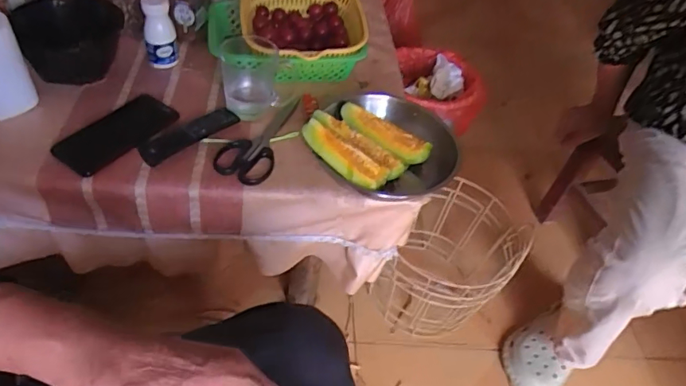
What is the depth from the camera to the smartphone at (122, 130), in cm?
67.1
